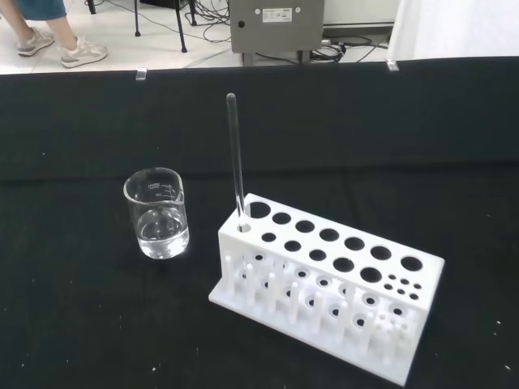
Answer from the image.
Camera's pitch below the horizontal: 42°
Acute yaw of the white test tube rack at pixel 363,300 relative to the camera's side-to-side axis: 28°
